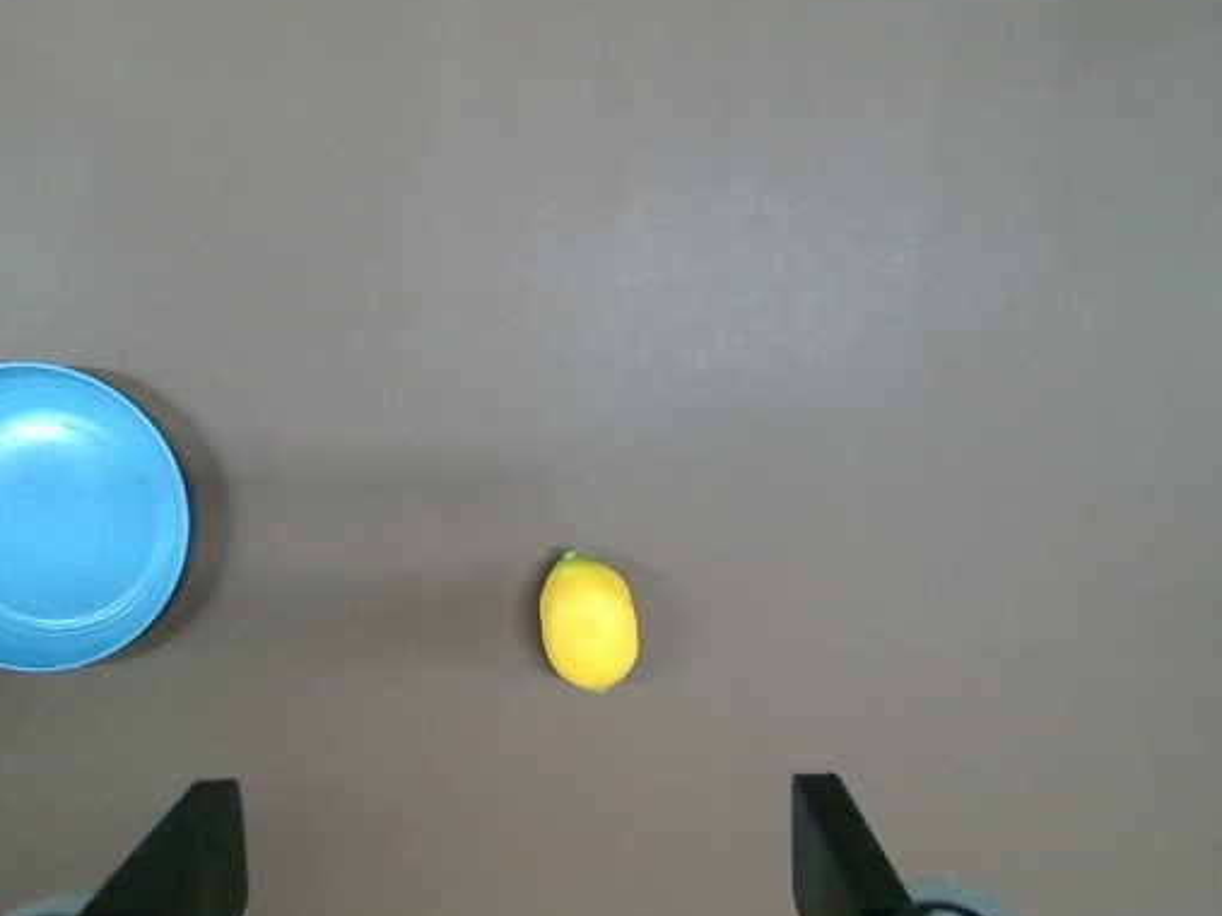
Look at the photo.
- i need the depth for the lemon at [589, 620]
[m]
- The lemon at [589, 620] appears at a camera distance of 0.568 m.
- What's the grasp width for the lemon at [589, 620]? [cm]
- The lemon at [589, 620] is approximately 6.0 cm in width.
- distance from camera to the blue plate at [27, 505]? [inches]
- Along the camera's viewing axis, the blue plate at [27, 505] is 23.7 in out.
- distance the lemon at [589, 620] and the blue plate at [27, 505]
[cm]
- The real-world distance between the lemon at [589, 620] and the blue plate at [27, 505] is approximately 37.3 cm.
